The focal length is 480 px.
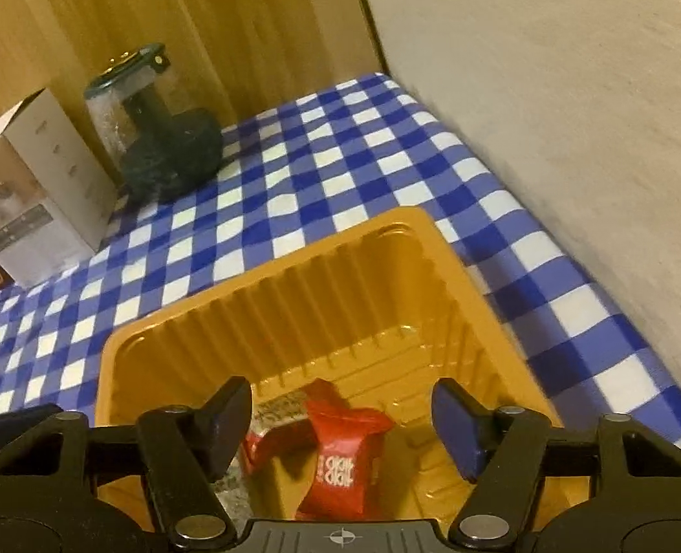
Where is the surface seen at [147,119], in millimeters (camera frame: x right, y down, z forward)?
(-199, -162, 455)

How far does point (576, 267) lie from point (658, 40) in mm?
169

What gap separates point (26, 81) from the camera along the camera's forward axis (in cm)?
48.7

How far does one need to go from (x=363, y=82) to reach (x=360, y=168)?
20.3cm

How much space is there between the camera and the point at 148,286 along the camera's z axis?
0.431 m

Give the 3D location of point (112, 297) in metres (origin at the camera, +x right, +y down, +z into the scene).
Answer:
(-0.223, 0.021, 0.439)

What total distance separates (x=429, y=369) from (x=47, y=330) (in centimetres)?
39.6

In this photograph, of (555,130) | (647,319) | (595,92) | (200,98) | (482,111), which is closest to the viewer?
(595,92)

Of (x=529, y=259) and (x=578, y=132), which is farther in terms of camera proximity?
(x=529, y=259)

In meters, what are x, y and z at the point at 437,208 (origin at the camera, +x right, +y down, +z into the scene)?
(0.076, -0.053, 0.371)

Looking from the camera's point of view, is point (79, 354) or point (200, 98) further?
point (200, 98)

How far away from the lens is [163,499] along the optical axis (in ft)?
0.205

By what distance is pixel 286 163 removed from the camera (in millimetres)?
501

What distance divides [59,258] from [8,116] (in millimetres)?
180

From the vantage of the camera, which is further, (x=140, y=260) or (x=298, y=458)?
(x=140, y=260)

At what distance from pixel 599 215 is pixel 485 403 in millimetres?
131

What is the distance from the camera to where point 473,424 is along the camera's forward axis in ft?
0.320

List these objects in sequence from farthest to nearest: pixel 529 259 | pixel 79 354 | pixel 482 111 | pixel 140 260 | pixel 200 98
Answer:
pixel 200 98 > pixel 140 260 > pixel 79 354 > pixel 482 111 > pixel 529 259

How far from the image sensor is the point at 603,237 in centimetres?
25.5

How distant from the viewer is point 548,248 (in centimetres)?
30.3

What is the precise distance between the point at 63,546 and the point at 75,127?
62.7 centimetres

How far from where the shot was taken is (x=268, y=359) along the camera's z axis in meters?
0.303

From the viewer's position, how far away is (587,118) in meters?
0.222
